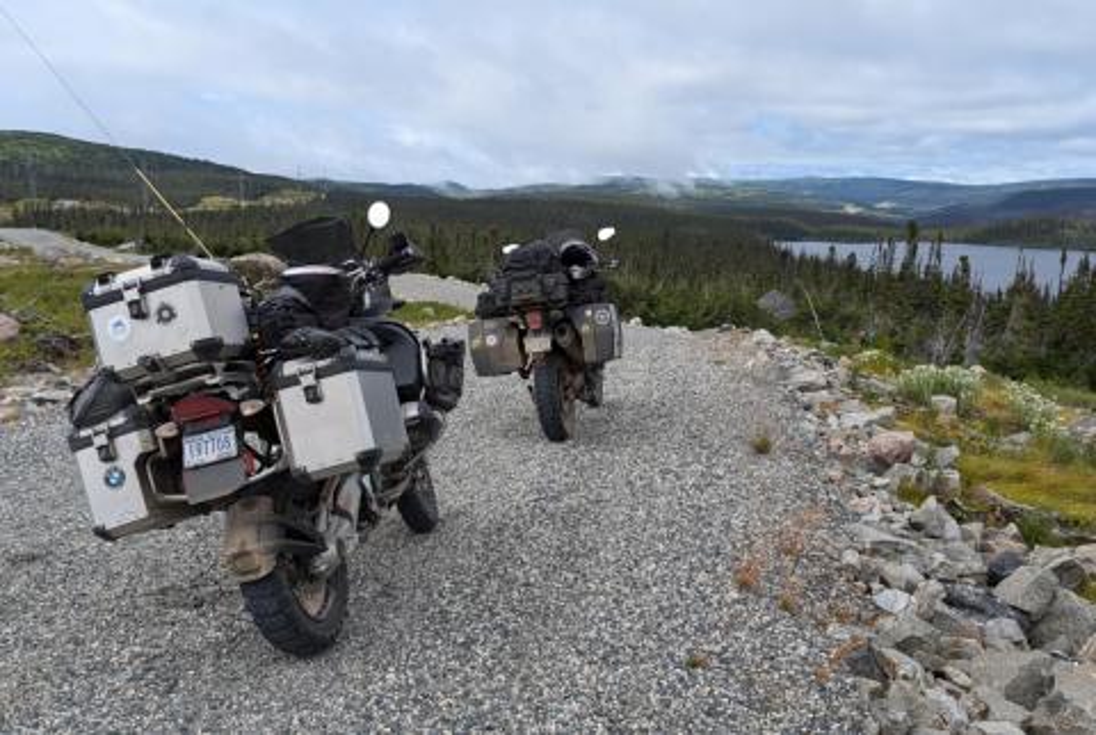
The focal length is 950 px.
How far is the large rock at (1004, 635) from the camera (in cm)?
585.0
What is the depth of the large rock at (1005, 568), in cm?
734.0
